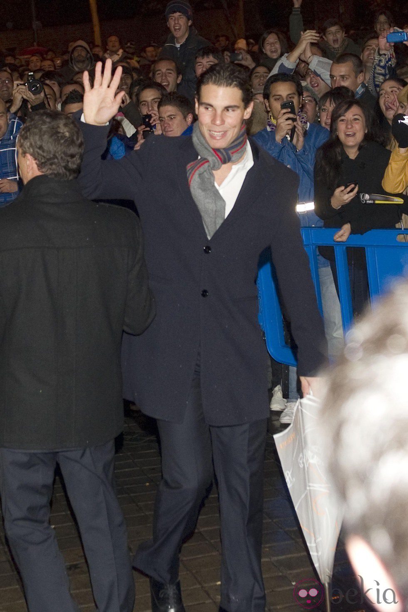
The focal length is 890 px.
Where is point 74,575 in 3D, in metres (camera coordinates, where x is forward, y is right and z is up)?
(4.40, -0.64, -1.34)

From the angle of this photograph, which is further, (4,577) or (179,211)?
(4,577)

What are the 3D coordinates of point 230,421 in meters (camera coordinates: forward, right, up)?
(3.71, 0.11, -0.48)

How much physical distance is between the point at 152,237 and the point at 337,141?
3.21 metres

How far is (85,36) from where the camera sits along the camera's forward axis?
1299 inches

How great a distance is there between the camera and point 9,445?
11.0 ft

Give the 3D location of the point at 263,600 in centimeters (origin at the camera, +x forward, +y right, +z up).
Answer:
(377, 25, -125)

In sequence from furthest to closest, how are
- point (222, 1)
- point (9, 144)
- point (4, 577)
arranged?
point (222, 1), point (9, 144), point (4, 577)

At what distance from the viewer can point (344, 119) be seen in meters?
6.59

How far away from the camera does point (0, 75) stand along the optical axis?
448 inches

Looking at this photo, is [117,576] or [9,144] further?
[9,144]

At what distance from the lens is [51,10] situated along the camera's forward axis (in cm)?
3528

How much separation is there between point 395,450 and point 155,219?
9.09 feet

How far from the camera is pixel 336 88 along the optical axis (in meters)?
7.58

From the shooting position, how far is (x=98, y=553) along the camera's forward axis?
3508mm

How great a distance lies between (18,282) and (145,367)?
0.75m

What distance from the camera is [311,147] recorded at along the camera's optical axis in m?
6.97

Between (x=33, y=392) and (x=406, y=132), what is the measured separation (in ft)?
11.5

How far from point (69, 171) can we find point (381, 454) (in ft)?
8.39

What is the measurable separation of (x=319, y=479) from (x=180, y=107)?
458cm

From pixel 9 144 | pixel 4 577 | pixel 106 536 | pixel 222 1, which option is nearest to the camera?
pixel 106 536

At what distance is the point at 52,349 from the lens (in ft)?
11.1
